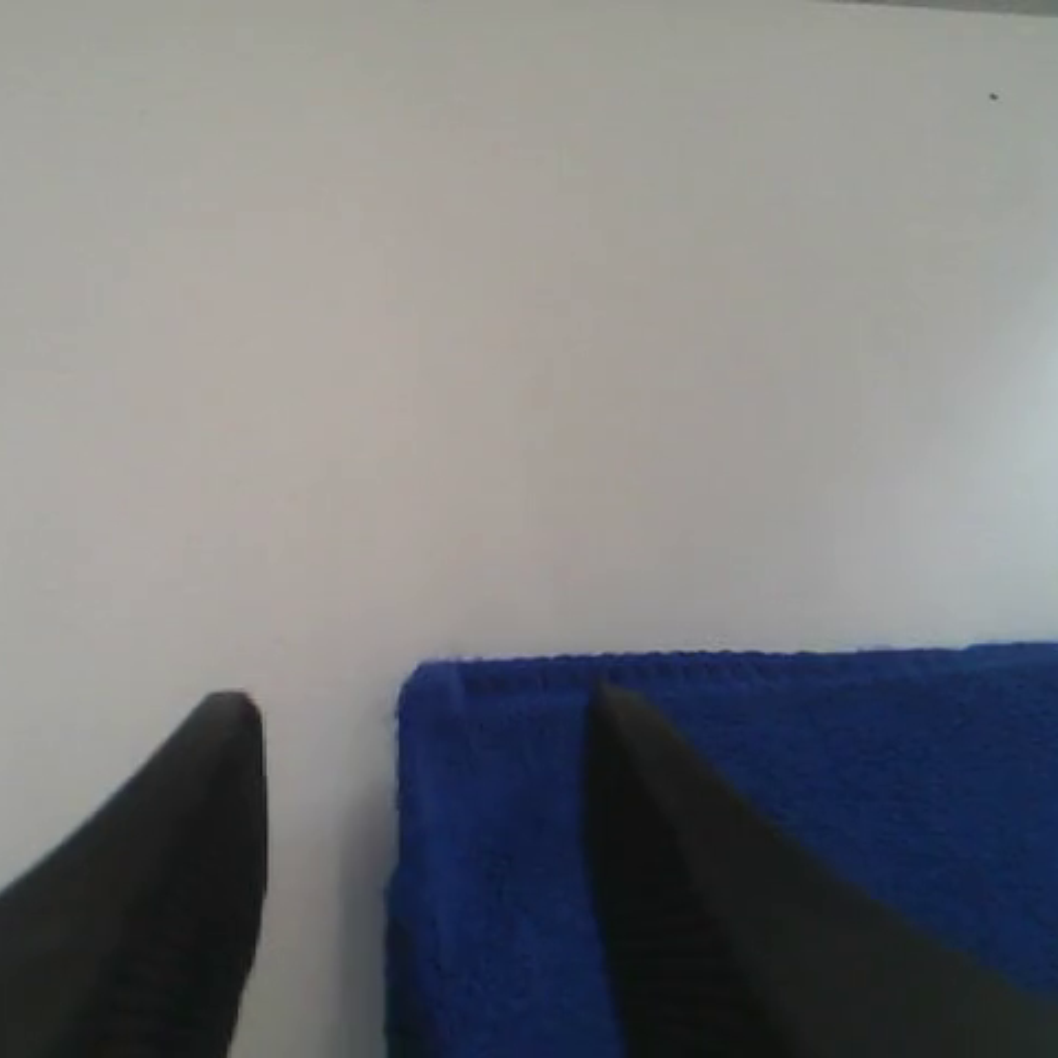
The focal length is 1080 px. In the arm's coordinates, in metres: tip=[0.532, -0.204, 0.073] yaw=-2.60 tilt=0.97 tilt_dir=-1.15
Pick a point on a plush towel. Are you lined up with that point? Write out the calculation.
Plush towel: at (948, 776)
Where the gripper would land, going straight down: (350, 903)
Offset right in the image ≈ 0.098 m
Offset up in the image ≈ 0.021 m
Image right, in the arm's axes = (cos(yaw), sin(yaw)) = (cos(-2.60), sin(-2.60)) = (-0.857, -0.516)
Image up, in the arm's axes = (-sin(yaw), cos(yaw)) = (0.516, -0.857)
Move = offset right × image right + offset up × image up = 0.098 × (-0.857, -0.516) + 0.021 × (0.516, -0.857) = (-0.073, -0.069) m
Goal = tip + move = (0.532, -0.204) + (-0.073, -0.069) = (0.459, -0.273) m
Length of the move = √((-0.073)² + (-0.069)²) = 0.100 m
Lined up (within 0.02 m)? 0.100 ≥ 0.02, so no
